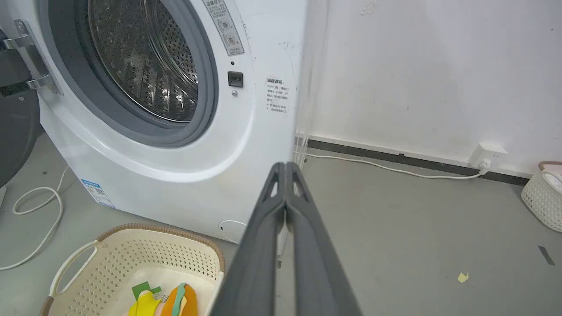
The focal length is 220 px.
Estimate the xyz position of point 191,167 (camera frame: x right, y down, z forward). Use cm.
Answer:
(-20.2, -0.9, 48.0)

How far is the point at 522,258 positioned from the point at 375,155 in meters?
0.595

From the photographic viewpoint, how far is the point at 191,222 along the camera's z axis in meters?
0.602

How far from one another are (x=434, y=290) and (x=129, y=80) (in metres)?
0.961

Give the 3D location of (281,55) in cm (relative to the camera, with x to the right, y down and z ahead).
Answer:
(-0.1, -14.9, 27.7)

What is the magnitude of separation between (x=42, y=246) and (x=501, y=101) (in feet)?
5.129

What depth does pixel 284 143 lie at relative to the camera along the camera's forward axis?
35.7 centimetres

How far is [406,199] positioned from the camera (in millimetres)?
819

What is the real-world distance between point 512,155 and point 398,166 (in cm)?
42.5

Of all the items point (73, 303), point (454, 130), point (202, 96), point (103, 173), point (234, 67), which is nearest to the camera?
point (234, 67)

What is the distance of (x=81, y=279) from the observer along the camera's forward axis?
1.443ft

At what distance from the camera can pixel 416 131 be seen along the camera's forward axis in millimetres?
867

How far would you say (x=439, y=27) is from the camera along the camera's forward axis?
0.647 m

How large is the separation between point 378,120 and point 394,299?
25.26 inches

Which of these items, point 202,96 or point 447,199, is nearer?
point 202,96

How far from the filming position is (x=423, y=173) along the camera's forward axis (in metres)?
0.925

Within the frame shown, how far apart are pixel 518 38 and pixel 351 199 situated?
2.330 feet

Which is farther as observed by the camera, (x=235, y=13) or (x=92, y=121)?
(x=92, y=121)

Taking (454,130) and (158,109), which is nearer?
(158,109)

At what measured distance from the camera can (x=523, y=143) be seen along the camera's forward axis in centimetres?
79.0

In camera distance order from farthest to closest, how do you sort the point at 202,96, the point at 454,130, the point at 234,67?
the point at 454,130 > the point at 202,96 > the point at 234,67

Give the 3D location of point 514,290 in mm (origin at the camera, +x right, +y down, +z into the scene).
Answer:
(674, 348, 581)

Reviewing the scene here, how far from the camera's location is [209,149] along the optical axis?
1.426 feet
